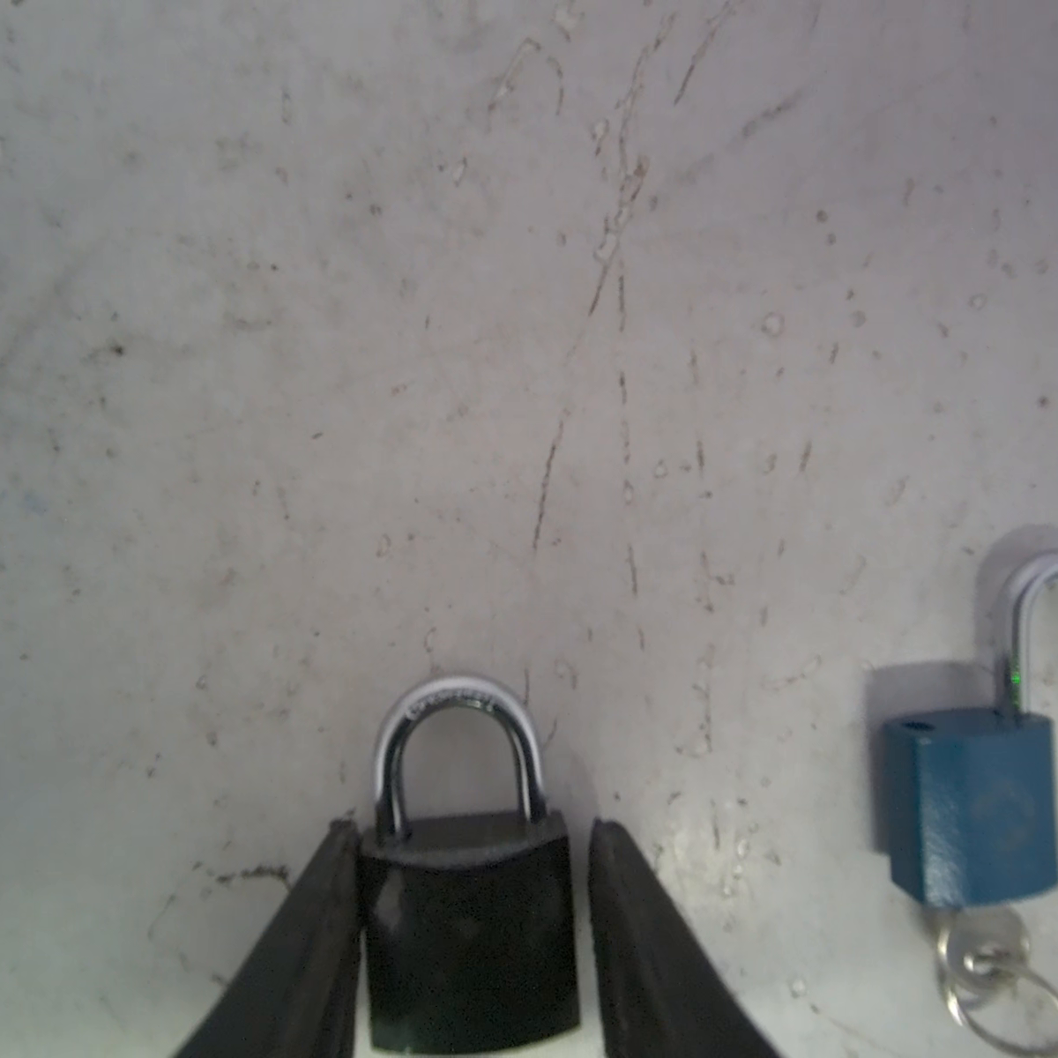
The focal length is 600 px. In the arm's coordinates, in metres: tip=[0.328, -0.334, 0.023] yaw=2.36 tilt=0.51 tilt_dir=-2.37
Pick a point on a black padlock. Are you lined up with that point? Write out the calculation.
Black padlock: pixel (469, 924)
Going straight down, the gripper lands at: (479, 865)
Error right in the image ≈ -0.001 m
Error up in the image ≈ -0.003 m
Image right, in the arm's axes = (cos(yaw), sin(yaw)) = (cos(2.36), sin(2.36)) = (-0.710, 0.704)
Image up, in the arm's axes = (-sin(yaw), cos(yaw)) = (-0.704, -0.710)
Move = error right × image right + error up × image up = -0.001 × (-0.710, 0.704) + (-0.003) × (-0.704, -0.710) = (0.003, 0.001) m
Target = tip + move = (0.328, -0.334) + (0.003, 0.001) = (0.331, -0.333) m
Length of the move = √(0.003² + 0.001²) = 0.003 m
Lined up (within 0.02 m)? 0.003 < 0.02, so yes
